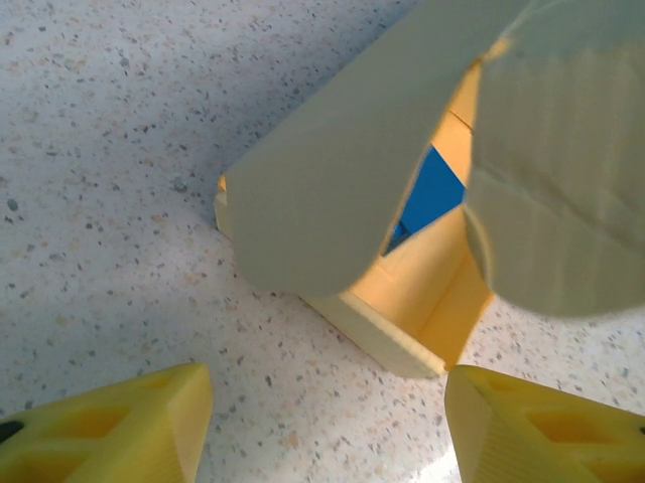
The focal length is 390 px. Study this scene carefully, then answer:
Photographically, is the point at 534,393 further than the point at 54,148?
No

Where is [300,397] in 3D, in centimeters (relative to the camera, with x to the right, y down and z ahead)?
(-0.9, 6.4, 16.0)

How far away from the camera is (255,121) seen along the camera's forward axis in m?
0.199

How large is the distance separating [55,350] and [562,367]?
228 millimetres

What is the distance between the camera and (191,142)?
0.609ft

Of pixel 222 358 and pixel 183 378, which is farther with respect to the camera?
pixel 222 358

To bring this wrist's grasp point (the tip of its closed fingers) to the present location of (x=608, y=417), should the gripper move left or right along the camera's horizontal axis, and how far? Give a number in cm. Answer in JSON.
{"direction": "right", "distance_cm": 4.6}

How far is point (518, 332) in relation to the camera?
7.76 inches

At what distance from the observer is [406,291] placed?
0.187 m

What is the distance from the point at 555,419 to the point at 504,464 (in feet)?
0.044

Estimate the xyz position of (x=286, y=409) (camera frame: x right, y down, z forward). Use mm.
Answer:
(-14, 68, 157)

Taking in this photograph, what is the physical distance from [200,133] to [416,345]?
138mm

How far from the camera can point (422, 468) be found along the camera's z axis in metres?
0.163

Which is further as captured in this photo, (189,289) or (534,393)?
(189,289)

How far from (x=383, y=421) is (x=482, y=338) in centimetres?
6.5

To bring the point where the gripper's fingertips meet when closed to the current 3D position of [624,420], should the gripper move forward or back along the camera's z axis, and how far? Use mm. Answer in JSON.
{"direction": "back", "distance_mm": 29}

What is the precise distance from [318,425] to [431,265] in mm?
92

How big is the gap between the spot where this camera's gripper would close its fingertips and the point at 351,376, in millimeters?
79

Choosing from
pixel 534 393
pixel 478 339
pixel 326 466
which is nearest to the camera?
pixel 534 393

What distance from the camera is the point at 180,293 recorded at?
0.161m

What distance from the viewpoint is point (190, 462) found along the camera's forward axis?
82 millimetres

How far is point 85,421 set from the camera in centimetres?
6.9

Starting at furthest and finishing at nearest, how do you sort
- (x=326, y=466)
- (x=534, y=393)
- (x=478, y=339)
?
(x=478, y=339)
(x=326, y=466)
(x=534, y=393)

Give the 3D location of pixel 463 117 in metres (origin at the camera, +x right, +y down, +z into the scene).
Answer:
(0.082, -0.072, 0.227)

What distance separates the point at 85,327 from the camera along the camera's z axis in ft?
0.486

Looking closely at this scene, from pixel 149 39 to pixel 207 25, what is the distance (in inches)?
1.26

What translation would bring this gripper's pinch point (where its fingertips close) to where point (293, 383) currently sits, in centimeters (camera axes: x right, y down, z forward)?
(-1.3, 2.5, 6.8)
